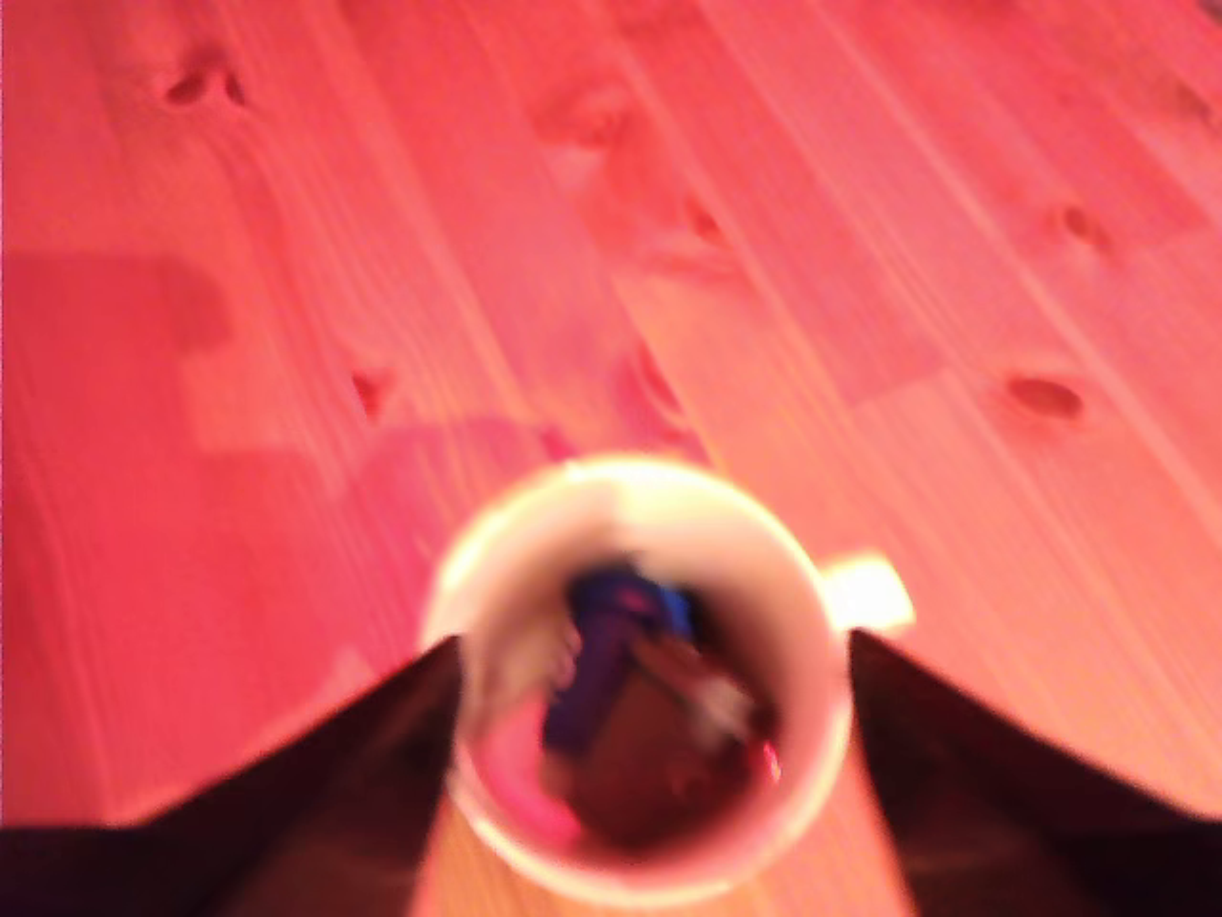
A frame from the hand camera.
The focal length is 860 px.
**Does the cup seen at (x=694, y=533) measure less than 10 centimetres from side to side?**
Yep

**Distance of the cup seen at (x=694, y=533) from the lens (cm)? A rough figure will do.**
19 centimetres.

